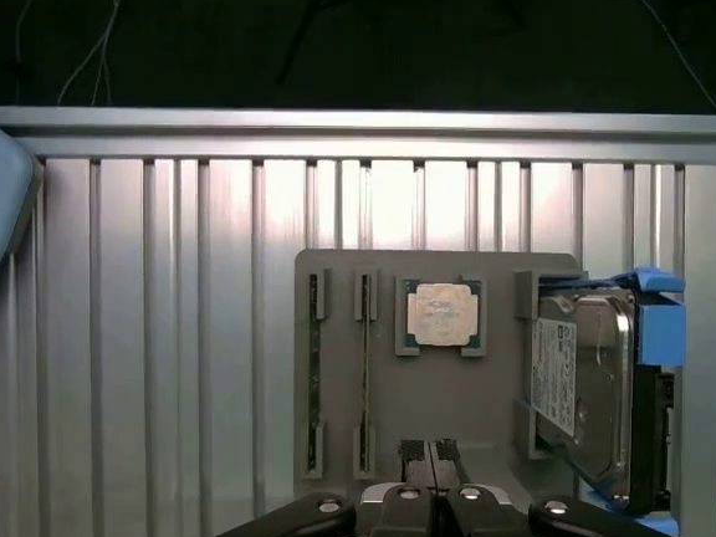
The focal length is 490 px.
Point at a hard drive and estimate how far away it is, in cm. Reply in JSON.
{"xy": [601, 404], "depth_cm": 23.2}
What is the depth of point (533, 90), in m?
1.185
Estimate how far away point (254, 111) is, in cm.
35.7
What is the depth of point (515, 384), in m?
0.356
